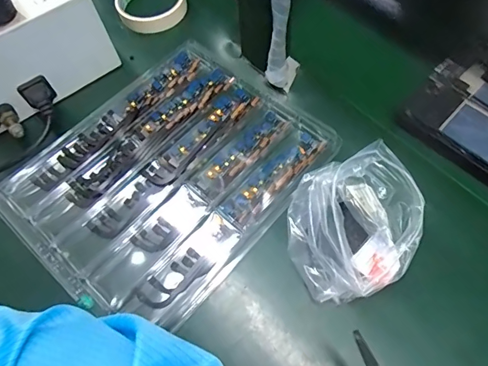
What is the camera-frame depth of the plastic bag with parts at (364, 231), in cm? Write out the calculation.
Opposite edges: (289, 256), (421, 193)
True size parallel to the image plane ≈ 12.3 cm
Apparent size = √((421 - 289)² + (256 - 193)²) = 146 px
Focal length ≈ 400 px
Distance = focal length × true size / apparent size = 400 × 12.3 / 146 = 33.7 cm
